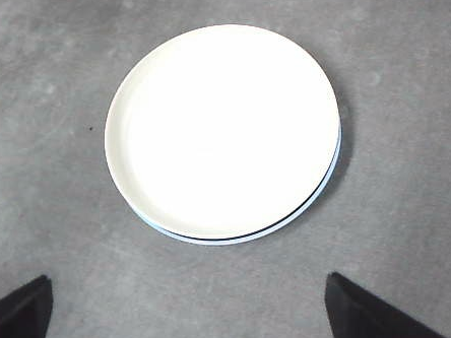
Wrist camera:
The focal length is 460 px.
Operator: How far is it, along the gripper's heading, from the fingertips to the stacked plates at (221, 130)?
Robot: 30.9 centimetres forward.
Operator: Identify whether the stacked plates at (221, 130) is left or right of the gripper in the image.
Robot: Hmm, right.
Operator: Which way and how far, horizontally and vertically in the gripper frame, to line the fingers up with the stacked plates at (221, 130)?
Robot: It's 3.0 centimetres right and 3.9 centimetres down in the gripper's frame.
